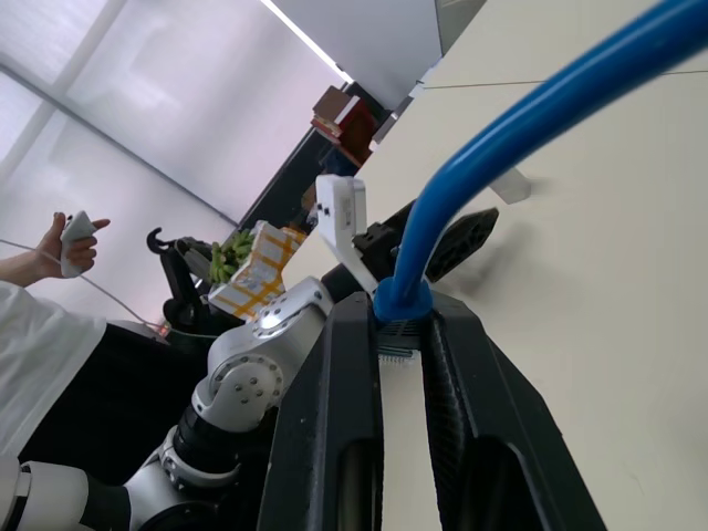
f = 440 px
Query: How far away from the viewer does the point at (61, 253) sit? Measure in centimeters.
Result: About 90.3 cm.
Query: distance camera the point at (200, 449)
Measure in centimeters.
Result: About 32.0 cm.
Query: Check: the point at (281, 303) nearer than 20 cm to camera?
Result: No.
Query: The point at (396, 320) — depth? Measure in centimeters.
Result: About 8.2 cm.
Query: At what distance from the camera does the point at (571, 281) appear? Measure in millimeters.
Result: About 265 mm.
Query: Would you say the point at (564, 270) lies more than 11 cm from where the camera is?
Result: Yes.
